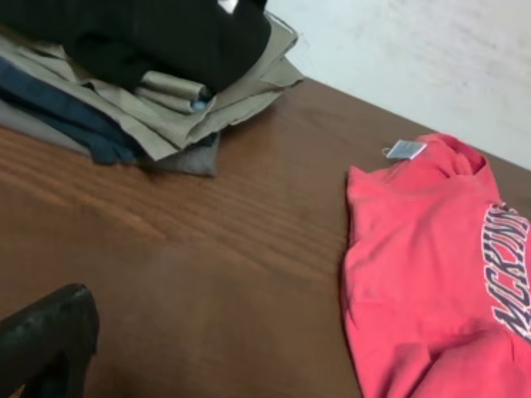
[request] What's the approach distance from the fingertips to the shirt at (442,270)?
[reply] 227 millimeters.
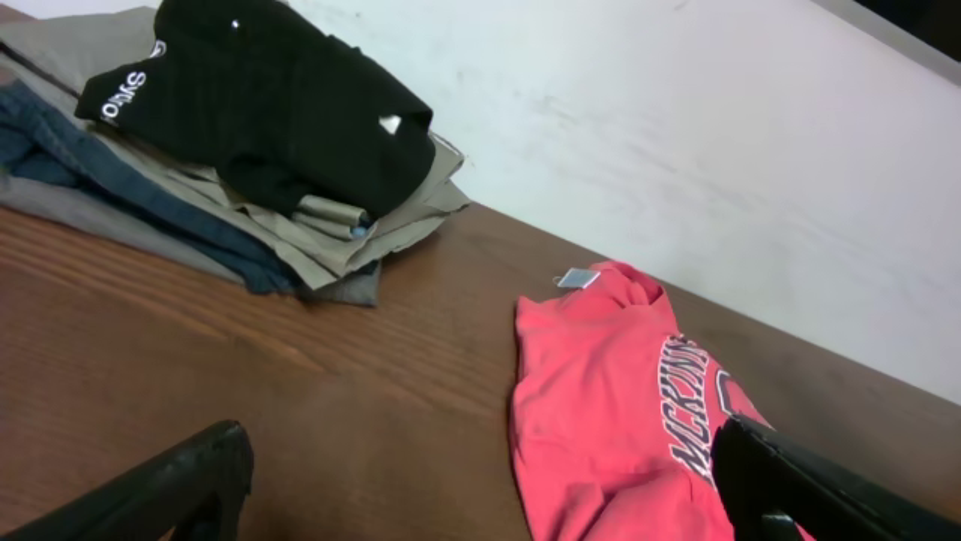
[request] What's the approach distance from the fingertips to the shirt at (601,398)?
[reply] 229 millimeters.
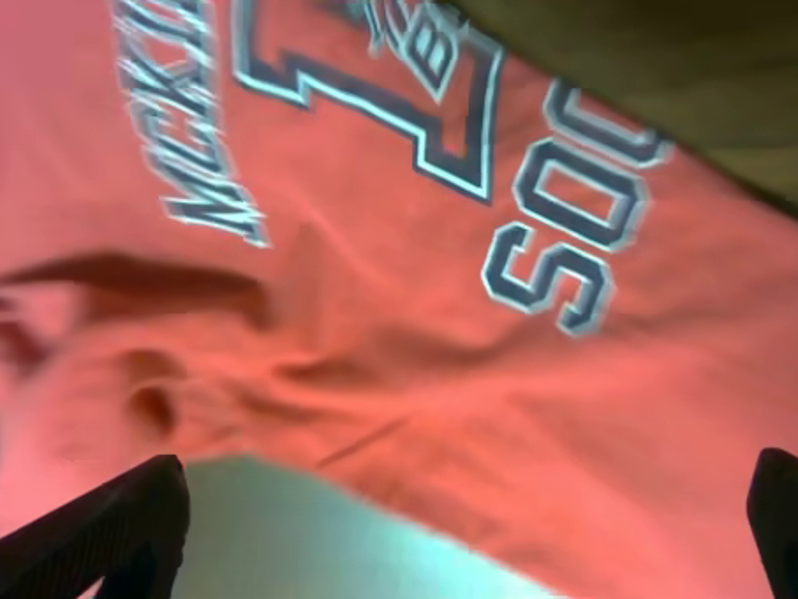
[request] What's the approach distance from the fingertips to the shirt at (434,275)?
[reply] 144 millimeters.
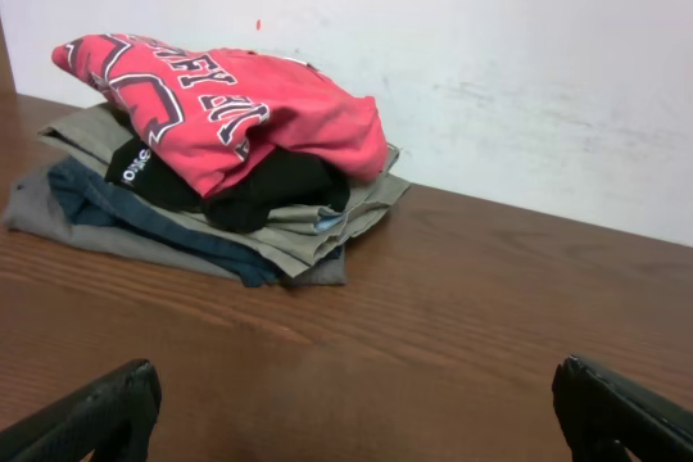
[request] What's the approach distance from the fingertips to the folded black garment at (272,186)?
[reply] 256 millimeters.
